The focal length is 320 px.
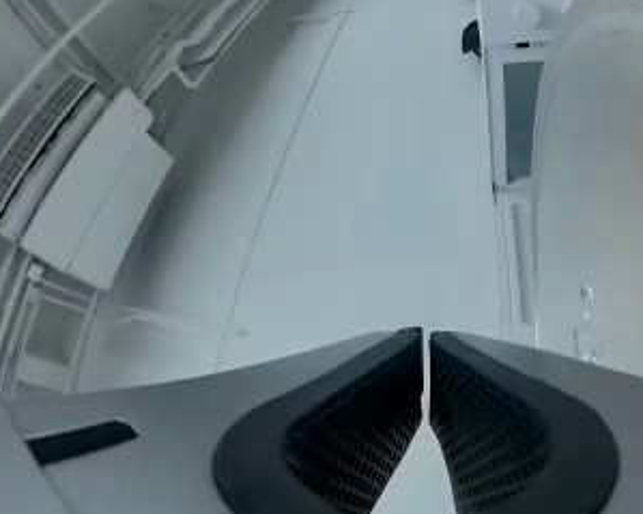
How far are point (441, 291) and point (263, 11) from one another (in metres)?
3.415

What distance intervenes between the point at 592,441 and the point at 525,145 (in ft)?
2.141

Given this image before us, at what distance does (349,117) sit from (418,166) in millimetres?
590

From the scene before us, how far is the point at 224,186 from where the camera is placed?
76.53 inches

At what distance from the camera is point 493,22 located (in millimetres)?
339

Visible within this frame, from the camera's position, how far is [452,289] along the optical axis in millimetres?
1116

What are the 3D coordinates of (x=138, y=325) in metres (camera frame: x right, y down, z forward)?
(-0.977, 0.389, 1.784)

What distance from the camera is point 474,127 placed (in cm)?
132.5

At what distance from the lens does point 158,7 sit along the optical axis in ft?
7.988

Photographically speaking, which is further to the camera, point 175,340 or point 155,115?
point 155,115

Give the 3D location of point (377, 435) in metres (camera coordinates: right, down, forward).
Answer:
(0.014, 0.053, 0.095)

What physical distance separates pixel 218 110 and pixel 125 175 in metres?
0.953

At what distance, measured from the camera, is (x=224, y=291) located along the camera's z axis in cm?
161.6

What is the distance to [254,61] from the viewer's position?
253.8 cm

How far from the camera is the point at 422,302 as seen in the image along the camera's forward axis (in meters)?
1.155

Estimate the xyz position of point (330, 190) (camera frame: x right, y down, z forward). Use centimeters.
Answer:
(3.4, -31.4, 156.1)

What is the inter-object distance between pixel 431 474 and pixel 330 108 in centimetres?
182.7

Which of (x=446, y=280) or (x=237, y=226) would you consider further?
(x=237, y=226)

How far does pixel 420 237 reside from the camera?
1.247 m

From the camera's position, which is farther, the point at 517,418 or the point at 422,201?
the point at 422,201

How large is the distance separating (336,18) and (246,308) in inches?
94.99

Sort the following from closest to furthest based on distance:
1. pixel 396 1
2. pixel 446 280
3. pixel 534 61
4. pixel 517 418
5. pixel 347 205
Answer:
pixel 517 418 → pixel 534 61 → pixel 446 280 → pixel 347 205 → pixel 396 1

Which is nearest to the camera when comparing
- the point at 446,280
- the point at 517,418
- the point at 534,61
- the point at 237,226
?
the point at 517,418
